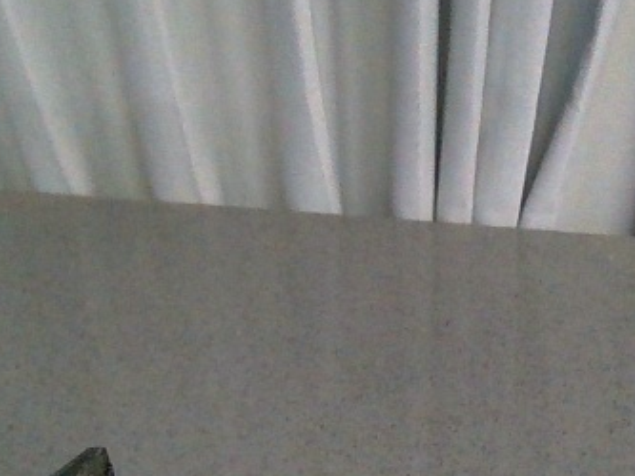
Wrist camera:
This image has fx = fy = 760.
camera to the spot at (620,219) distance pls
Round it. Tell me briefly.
Roughly 64 centimeters.

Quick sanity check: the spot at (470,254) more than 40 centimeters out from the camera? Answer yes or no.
yes

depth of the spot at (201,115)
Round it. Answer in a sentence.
I'd say 71 centimeters.

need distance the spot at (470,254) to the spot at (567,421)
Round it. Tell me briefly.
Roughly 22 centimeters.

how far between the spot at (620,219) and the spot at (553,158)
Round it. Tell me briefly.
Straight line: 9 centimeters.

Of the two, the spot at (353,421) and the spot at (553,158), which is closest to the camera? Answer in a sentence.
Pretty sure it's the spot at (353,421).

